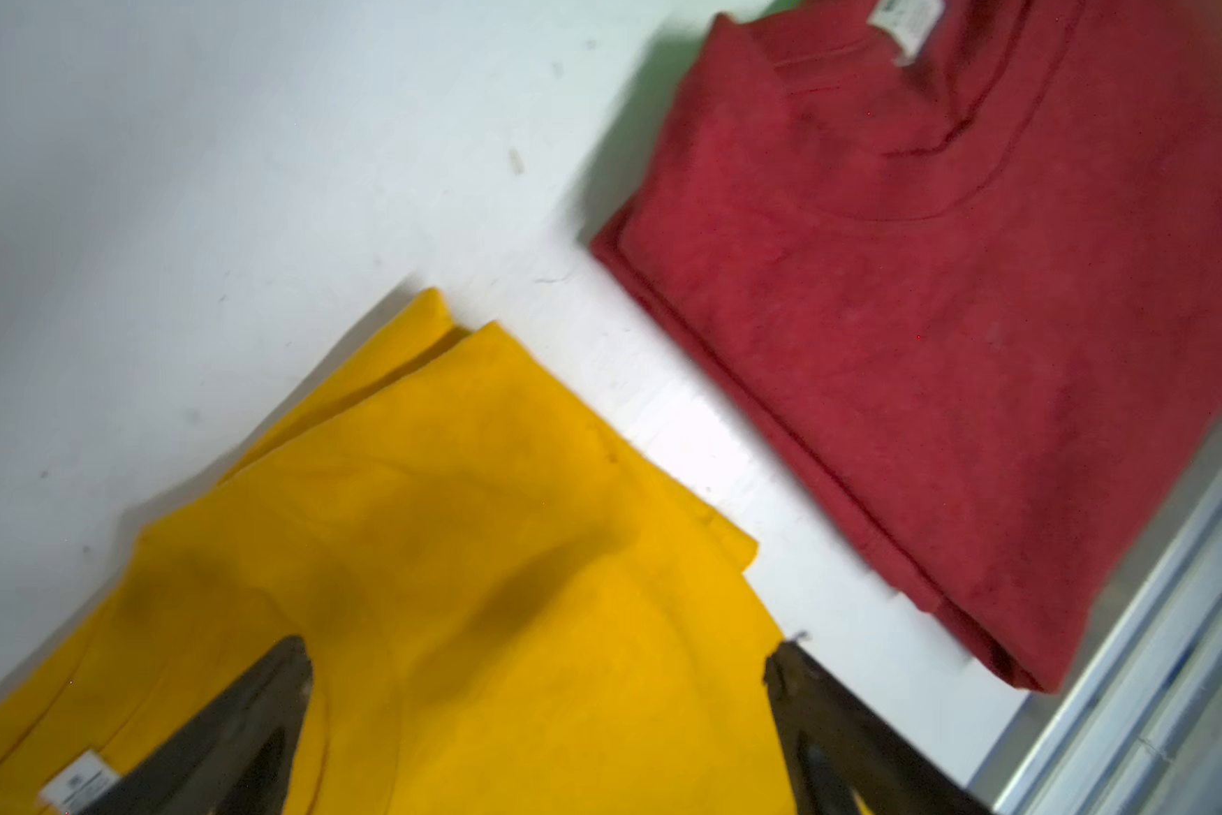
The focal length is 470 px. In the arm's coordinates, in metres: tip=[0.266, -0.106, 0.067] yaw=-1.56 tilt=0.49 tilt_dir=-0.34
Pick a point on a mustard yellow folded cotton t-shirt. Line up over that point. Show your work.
Mustard yellow folded cotton t-shirt: pixel (462, 551)
Where the gripper would land: (518, 576)
Error right in the image ≈ -0.016 m
Error up in the image ≈ 0.008 m
Image right, in the arm's axes = (cos(yaw), sin(yaw)) = (cos(-1.56), sin(-1.56)) = (0.011, -1.000)
Image up, in the arm's axes = (-sin(yaw), cos(yaw)) = (1.000, 0.011)
Move = error right · image right + error up · image up = -0.016 · (0.011, -1.000) + 0.008 · (1.000, 0.011) = (0.008, 0.016) m
New position = tip + move = (0.266, -0.106) + (0.008, 0.016) = (0.274, -0.090) m
Distance to move = √(0.008² + 0.016²) = 0.018 m
Lined up before moving (within 0.02 m)? 0.018 < 0.02, so yes
